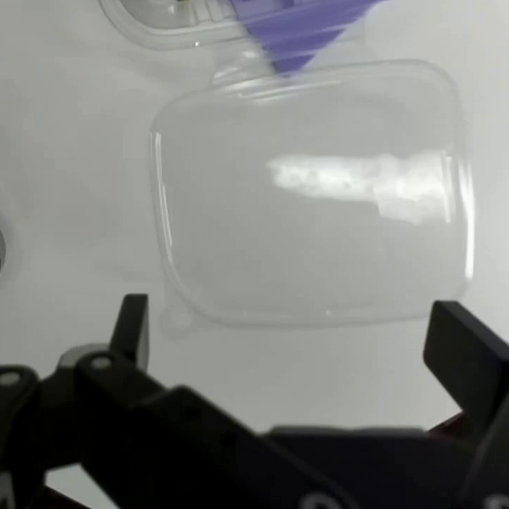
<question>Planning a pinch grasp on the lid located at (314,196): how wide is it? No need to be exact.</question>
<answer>~23 cm</answer>
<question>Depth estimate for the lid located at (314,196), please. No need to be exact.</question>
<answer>~38 cm</answer>
